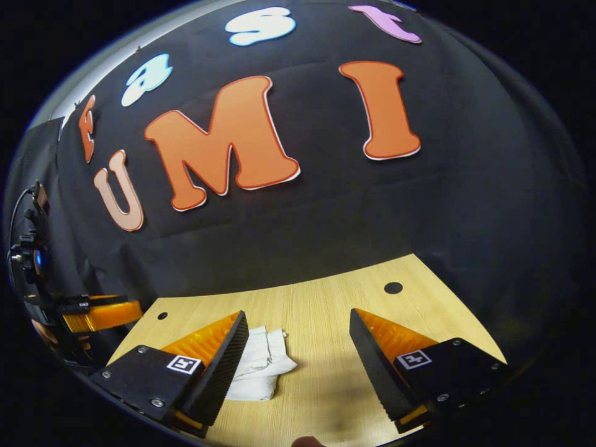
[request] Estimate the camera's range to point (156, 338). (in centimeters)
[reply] roughly 45.5 cm
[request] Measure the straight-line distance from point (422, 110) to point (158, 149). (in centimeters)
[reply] roughly 71.9 cm
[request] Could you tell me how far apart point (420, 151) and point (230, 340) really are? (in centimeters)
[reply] roughly 57.4 cm
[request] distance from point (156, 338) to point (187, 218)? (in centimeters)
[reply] roughly 51.8 cm
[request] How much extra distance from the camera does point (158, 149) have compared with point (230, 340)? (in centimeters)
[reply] roughly 30.9 cm
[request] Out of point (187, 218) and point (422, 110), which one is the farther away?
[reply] point (187, 218)
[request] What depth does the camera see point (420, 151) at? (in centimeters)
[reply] roughly 42.2 cm
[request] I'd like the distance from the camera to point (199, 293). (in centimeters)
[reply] roughly 68.1 cm
